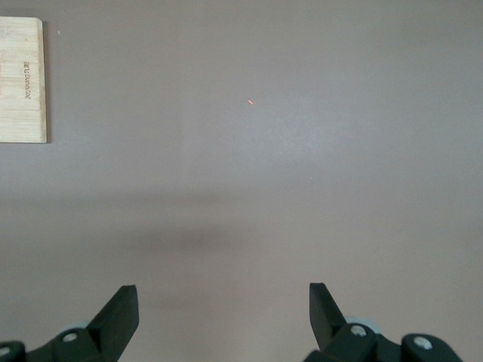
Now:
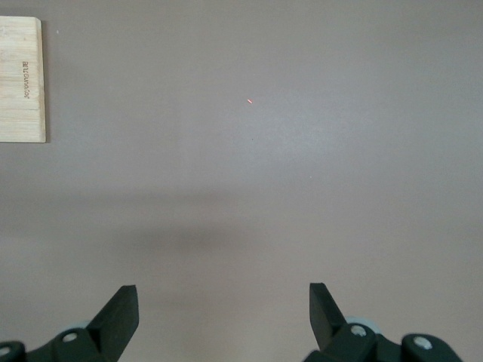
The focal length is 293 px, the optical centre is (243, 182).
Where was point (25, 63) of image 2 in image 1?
[26, 64]
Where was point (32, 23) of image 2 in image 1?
[34, 24]
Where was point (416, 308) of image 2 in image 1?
[416, 310]
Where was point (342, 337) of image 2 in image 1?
on the gripper
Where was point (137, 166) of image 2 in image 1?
[138, 167]
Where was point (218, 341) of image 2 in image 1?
[218, 342]
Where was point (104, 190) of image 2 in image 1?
[105, 191]
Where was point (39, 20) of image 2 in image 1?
[40, 21]
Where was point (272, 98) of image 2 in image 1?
[273, 99]
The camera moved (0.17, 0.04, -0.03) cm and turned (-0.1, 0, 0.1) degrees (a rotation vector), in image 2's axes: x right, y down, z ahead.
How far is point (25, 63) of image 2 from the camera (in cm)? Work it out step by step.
Match in image 1: (26, 64)
Lens distortion: small
Corrected for the turn = (26, 64) rotated by (0.1, 0, -0.1) degrees = (26, 64)
Disparity in x = 26 - 25 = 1 px, too small to triangulate
Depth ≈ 55.8 cm
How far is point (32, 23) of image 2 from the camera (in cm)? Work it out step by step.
Match in image 1: (34, 24)
Lens distortion: small
Corrected for the turn = (34, 24) rotated by (0.1, 0, -0.1) degrees = (34, 24)
Disparity in x = 34 - 32 = 2 px, too small to triangulate
Depth ≈ 55.4 cm
